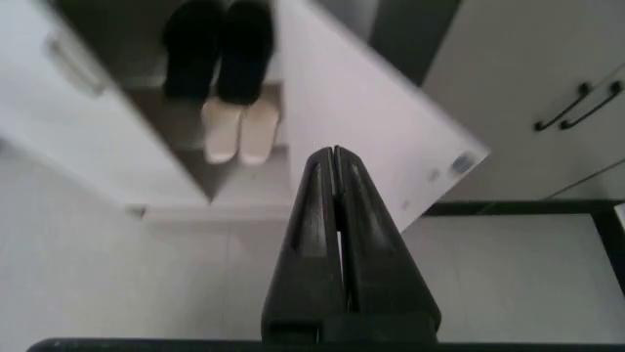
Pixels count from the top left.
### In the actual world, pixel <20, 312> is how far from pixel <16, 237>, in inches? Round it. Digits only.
9

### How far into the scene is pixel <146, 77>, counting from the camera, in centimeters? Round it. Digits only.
59

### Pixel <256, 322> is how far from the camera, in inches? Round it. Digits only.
36

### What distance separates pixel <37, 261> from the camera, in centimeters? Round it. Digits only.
97

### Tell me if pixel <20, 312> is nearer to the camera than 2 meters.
yes

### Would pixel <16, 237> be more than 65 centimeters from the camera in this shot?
yes

